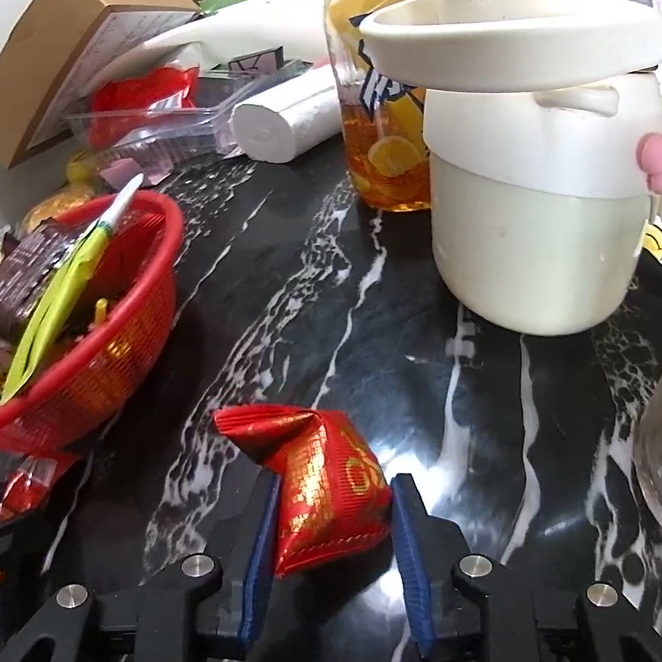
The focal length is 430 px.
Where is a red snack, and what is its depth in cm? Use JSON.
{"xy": [336, 494], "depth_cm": 10.0}
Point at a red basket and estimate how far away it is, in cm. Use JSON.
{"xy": [97, 376], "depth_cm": 15.1}
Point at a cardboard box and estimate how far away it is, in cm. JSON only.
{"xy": [24, 91], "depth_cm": 27.4}
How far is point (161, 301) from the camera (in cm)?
17.5
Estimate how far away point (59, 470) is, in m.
0.160
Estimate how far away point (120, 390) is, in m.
0.170
